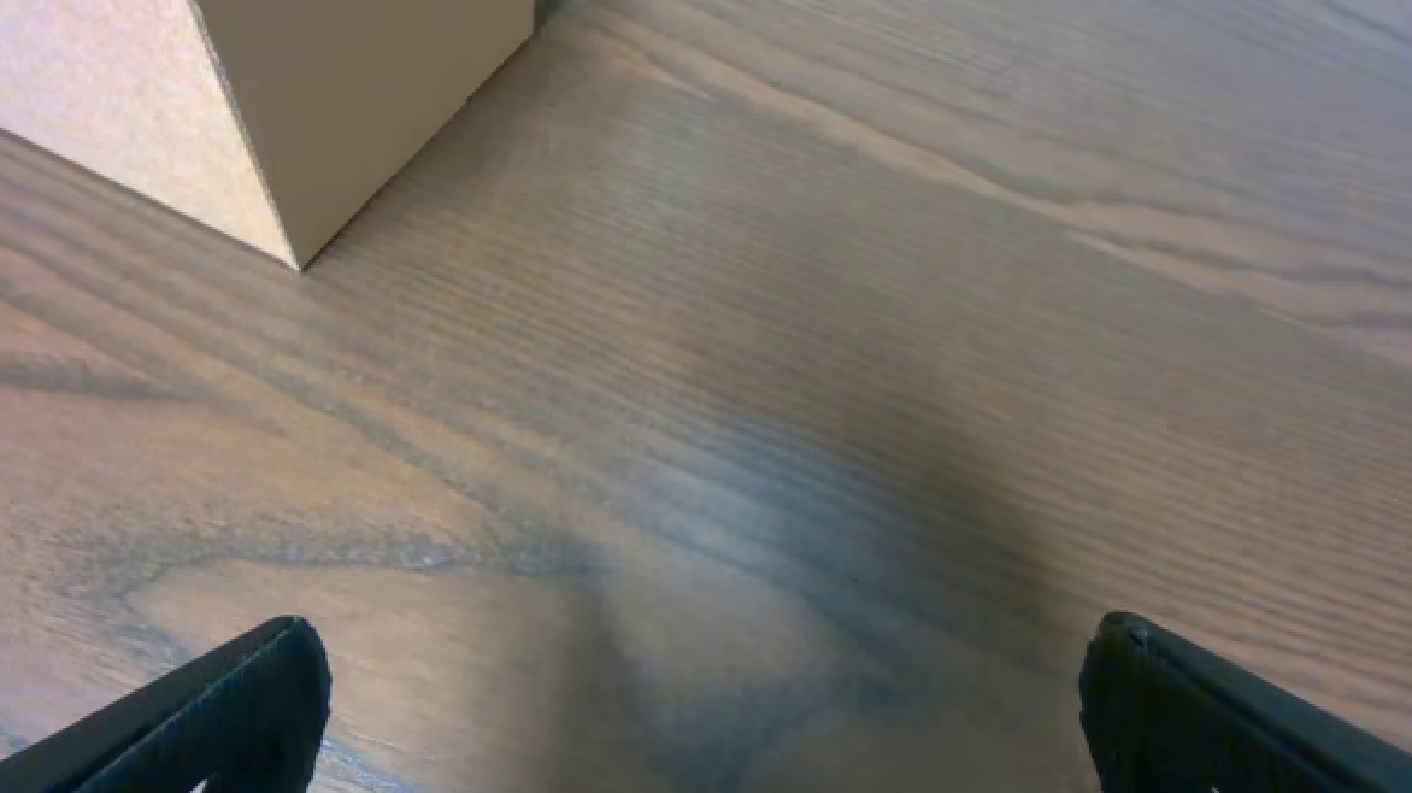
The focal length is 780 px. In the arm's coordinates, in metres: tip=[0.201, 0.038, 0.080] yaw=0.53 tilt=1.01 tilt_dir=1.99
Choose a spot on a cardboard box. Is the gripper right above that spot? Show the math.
Cardboard box: pixel (239, 83)
Where the gripper would land: (626, 776)
Error right in the image ≈ -0.099 m
Error up in the image ≈ 0.129 m
Image right, in the arm's axes = (cos(yaw), sin(yaw)) = (cos(0.53), sin(0.53)) = (0.863, 0.506)
Image up, in the arm's axes = (-sin(yaw), cos(yaw)) = (-0.506, 0.863)
Move = error right × image right + error up × image up = -0.099 × (0.863, 0.506) + 0.129 × (-0.506, 0.863) = (-0.151, 0.061) m
Goal = tip + move = (0.201, 0.038) + (-0.151, 0.061) = (0.050, 0.099) m
Distance to move = √((-0.151)² + 0.061²) = 0.163 m
Lined up (within 0.02 m)? 0.163 ≥ 0.02, so no
